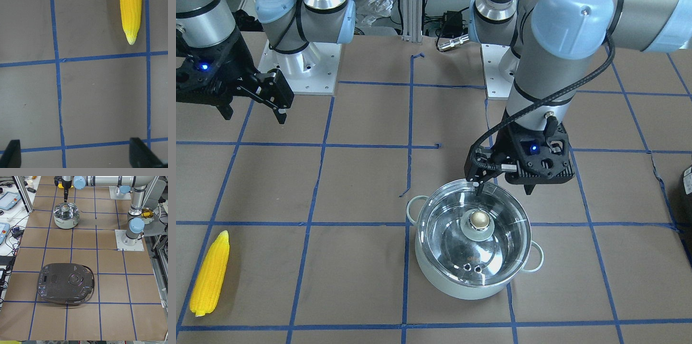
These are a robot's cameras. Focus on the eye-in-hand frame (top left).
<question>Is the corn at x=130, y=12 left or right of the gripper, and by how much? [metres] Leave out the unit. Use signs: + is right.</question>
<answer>+0.15</answer>
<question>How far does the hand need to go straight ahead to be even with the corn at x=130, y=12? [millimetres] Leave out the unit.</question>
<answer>270</answer>
